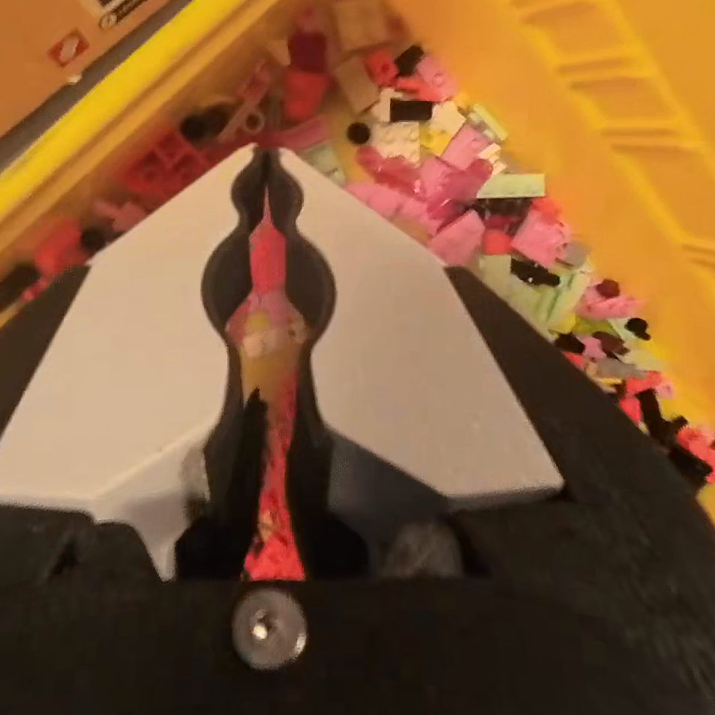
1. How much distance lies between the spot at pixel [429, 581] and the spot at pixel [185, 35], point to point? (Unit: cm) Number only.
8.2
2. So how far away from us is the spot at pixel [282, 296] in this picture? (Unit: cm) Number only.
20.4
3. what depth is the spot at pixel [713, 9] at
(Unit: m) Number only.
0.120
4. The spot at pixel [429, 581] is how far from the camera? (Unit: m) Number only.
0.061
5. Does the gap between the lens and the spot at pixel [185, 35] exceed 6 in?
no
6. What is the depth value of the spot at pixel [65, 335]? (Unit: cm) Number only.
8.0
